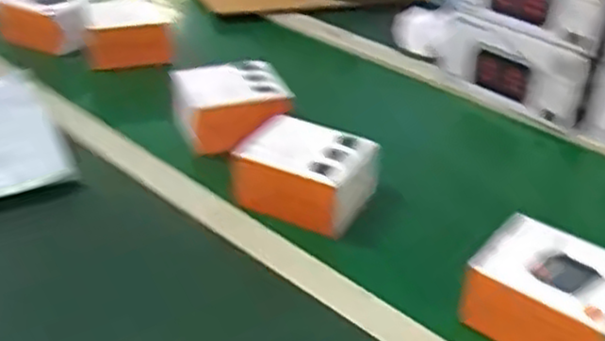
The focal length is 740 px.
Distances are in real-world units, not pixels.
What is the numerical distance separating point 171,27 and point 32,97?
0.232 m

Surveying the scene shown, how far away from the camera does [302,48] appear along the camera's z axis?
108.9cm

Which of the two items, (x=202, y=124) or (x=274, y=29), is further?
(x=274, y=29)

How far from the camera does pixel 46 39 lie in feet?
3.448

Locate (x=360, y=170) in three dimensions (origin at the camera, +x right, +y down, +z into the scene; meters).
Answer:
(0.057, 0.000, 0.728)

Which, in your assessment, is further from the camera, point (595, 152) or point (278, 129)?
point (595, 152)

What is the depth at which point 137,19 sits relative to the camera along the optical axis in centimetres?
105.2

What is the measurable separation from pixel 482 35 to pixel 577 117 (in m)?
0.172

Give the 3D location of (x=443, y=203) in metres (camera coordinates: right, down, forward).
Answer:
(0.202, 0.048, 1.056)

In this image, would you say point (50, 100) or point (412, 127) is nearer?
point (50, 100)

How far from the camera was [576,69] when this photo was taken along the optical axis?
84.9cm

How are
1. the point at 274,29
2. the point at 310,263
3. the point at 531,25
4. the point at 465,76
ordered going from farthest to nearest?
1. the point at 274,29
2. the point at 465,76
3. the point at 531,25
4. the point at 310,263

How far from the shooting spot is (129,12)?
1048 mm

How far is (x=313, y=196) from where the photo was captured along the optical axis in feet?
2.363

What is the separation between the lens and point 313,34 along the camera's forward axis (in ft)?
3.568

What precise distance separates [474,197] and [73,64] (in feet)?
1.979

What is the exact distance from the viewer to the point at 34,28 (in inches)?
41.47

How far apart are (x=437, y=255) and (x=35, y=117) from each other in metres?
0.579

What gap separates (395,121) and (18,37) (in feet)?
1.825

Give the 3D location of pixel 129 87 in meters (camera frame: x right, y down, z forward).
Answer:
(-0.246, -0.119, 1.052)

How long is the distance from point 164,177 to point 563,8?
1.603 feet

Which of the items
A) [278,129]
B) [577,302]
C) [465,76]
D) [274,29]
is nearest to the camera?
[577,302]

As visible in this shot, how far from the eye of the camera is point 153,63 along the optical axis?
3.496 ft
